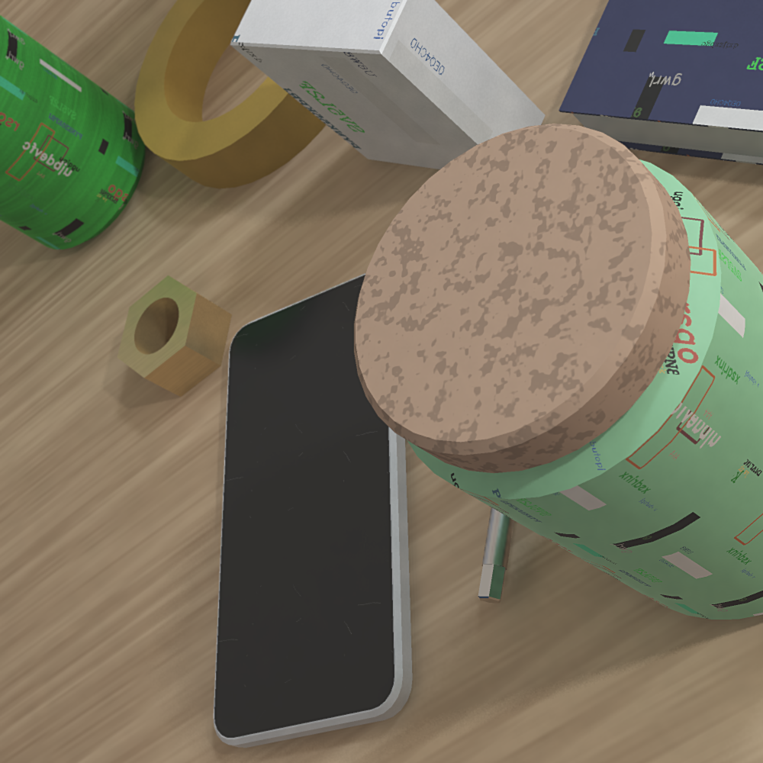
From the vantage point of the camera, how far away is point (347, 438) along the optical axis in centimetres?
43.9

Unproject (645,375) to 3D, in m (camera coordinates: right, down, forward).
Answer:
(0.050, -0.001, 0.245)

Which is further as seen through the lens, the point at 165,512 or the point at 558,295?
the point at 165,512

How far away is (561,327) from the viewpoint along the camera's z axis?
0.249 meters

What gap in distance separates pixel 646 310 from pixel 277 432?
23.9 centimetres

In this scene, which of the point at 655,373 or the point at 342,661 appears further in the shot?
the point at 342,661

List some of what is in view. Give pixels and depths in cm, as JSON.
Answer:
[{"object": "nut", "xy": [187, 343], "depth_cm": 49.2}, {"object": "phone", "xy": [309, 535], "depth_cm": 43.2}]

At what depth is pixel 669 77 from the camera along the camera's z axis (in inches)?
15.58

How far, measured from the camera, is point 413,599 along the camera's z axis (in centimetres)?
40.7

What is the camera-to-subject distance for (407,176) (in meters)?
0.483

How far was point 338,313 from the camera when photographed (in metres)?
0.465

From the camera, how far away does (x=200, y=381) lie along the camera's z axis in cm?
50.9

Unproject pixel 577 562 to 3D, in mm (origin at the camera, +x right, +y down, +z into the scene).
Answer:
(57, 53, 376)

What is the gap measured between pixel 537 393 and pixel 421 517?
0.580 ft

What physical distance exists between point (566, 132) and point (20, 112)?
333 millimetres

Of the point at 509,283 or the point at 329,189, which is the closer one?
the point at 509,283

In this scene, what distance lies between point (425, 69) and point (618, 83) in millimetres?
61

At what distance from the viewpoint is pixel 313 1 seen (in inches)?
16.59
